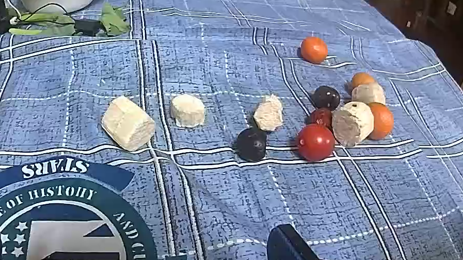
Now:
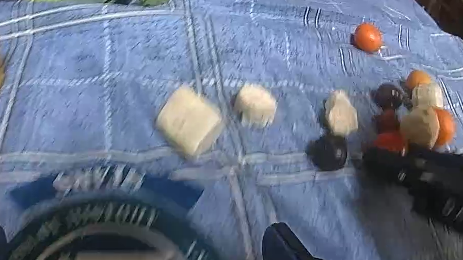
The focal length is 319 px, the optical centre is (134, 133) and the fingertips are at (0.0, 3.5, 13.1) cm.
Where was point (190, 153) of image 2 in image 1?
[124, 146]
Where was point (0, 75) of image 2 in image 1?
out of view
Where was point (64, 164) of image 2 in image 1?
[29, 159]
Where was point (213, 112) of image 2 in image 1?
[145, 115]
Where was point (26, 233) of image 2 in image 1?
out of view
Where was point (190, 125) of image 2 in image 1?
[123, 125]
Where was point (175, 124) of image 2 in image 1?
[112, 124]
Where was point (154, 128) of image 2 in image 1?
[100, 129]
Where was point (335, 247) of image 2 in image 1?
[250, 221]
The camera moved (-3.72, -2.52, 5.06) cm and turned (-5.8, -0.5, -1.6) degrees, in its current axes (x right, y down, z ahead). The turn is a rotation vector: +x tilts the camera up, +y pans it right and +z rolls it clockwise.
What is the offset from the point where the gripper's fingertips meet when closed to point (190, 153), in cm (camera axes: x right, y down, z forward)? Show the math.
Match in image 1: (124, 146)
Lens distortion: small
Corrected for the turn = (124, 146) rotated by (5.8, 0.5, 1.6) degrees = (127, 113)
Shift in x = 127 - 190 = -63 px
Pixels from centre = 127 - 134 = -7 px
Depth = (focal length * move right - pixels from centre * move ahead) / shift = (319 * (-3.72) - (-7) * 5.06) / (-63) = (-1186.68 - (-35.42)) / (-63) = -1151.26 / (-63) = 18.3 cm
Right of the camera = (x - centre x) * depth / focal length = (190 - 134) * 18.3 / 319 = 3.2 cm
Down from the camera = (y - centre y) * depth / focal length = (153 - 133) * 18.3 / 319 = 1.1 cm
Offset = (right, down, depth) - fingertips = (3.2, 1.1, 18.3) - (0.0, 3.5, 13.1) = (3.2, -2.4, 5.2) cm
Would closing now pinch that exact spot? no
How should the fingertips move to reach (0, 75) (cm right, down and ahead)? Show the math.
Match in image 1: out of view, so can't triangulate
Estimated depth ~ 22.3 cm
Right of the camera ~ -10.1 cm
Down from the camera ~ -4.4 cm
Offset = (right, down, depth) - fingertips = (-10.1, -4.4, 22.3) - (0.0, 3.5, 13.1) = (-10.1, -7.9, 9.2) cm
Would closing now pinch that exact spot? no
